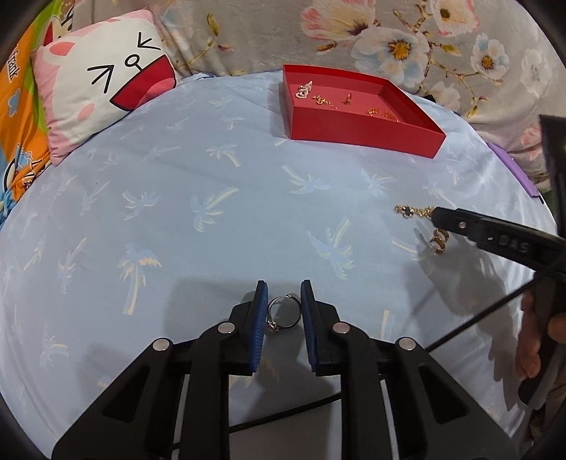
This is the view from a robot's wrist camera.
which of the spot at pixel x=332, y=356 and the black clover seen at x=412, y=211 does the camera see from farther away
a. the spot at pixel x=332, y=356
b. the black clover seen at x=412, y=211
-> b
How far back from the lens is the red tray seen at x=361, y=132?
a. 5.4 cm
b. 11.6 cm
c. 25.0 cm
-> c
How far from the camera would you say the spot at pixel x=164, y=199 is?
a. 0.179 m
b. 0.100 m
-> a
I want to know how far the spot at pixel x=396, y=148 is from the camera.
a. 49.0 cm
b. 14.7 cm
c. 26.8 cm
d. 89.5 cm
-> c
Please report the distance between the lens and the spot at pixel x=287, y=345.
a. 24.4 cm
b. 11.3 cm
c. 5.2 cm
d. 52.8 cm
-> b
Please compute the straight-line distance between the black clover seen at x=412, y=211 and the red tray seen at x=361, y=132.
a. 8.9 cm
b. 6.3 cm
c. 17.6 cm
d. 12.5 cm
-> d
